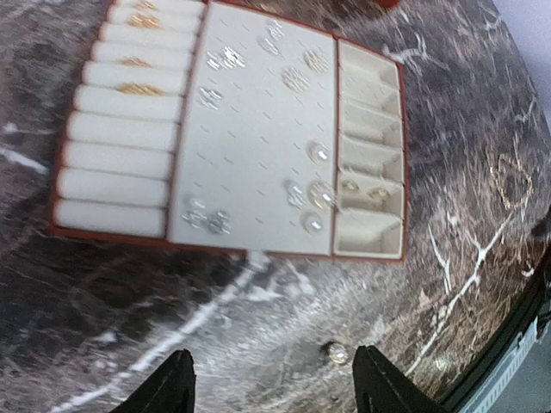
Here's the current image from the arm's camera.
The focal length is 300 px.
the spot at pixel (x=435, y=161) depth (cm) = 23.5
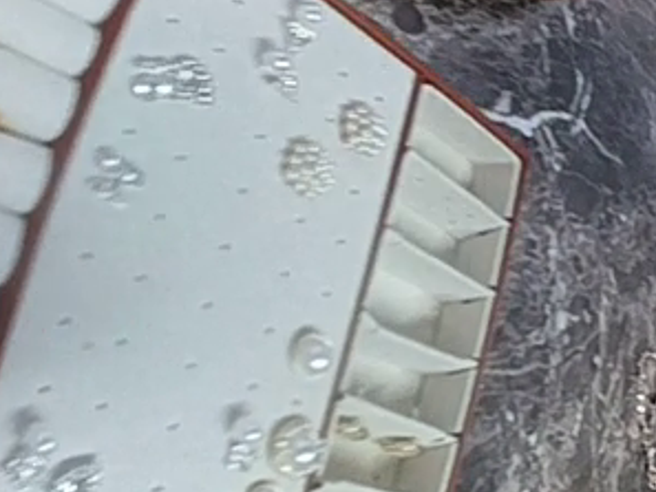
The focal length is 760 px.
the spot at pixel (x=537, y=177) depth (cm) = 30.5
